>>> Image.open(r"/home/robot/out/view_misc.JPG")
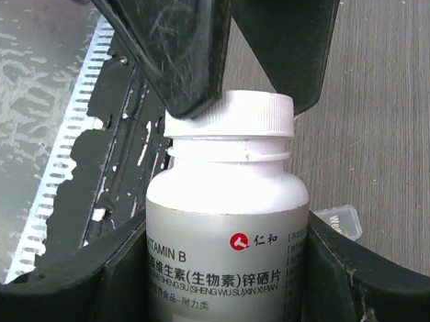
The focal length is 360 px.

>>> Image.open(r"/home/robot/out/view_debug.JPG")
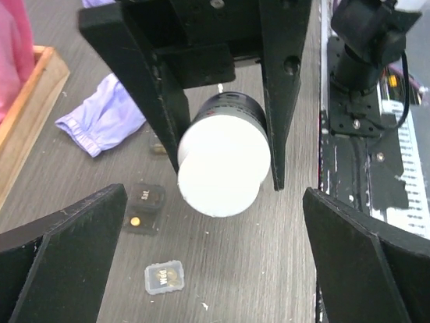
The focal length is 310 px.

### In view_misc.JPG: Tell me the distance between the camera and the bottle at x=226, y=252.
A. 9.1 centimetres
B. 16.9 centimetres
A. 9.1 centimetres

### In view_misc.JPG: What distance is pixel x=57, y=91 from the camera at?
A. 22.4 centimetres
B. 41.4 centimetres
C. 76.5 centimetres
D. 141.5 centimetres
B. 41.4 centimetres

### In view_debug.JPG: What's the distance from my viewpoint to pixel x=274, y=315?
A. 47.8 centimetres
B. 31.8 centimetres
B. 31.8 centimetres

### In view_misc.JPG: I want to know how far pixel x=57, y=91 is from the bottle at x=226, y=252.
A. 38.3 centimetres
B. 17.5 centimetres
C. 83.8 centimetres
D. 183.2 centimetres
A. 38.3 centimetres

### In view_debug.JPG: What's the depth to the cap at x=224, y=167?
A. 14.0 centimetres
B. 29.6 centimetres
A. 14.0 centimetres

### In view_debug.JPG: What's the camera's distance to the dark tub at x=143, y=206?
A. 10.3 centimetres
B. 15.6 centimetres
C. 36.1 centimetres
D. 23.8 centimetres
C. 36.1 centimetres

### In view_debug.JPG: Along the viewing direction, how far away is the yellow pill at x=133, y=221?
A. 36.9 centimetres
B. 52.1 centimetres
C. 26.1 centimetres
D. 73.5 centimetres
A. 36.9 centimetres

